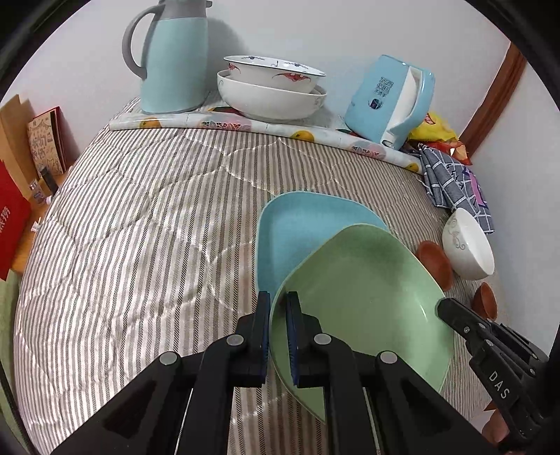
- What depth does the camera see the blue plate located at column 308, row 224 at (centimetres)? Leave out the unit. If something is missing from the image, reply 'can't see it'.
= 21.0
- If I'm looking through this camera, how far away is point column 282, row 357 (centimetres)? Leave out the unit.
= 10.7
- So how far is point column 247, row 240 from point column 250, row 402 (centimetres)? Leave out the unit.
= 14.5
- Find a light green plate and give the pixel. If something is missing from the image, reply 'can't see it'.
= column 367, row 297
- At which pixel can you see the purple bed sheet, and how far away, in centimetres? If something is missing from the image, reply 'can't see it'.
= can't see it
